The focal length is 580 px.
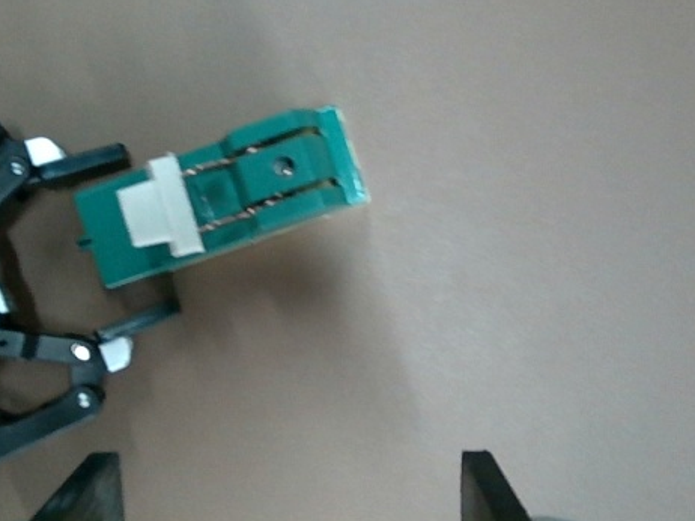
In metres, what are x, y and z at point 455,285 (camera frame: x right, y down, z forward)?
(0.051, 0.012, 0.279)

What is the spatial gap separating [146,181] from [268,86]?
0.242 ft

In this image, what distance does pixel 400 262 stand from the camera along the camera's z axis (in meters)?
0.278

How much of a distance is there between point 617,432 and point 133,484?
0.237 m

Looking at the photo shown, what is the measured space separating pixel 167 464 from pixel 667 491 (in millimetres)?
244

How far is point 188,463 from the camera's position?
0.280m

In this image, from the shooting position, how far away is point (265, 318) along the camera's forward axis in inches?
10.94

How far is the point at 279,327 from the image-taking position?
278 mm

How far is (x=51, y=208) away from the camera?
10.72 inches

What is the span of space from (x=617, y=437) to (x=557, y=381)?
0.041 m

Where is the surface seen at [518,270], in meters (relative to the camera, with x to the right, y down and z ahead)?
(0.081, 0.005, 0.280)

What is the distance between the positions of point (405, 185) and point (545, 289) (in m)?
0.083

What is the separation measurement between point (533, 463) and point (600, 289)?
0.295 ft

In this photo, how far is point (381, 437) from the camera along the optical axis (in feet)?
0.924

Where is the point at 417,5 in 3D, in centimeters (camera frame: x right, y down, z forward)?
(3.2, -11.9, 27.2)

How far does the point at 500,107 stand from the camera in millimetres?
276

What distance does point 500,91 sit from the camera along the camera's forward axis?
0.903 ft

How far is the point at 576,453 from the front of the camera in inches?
11.22
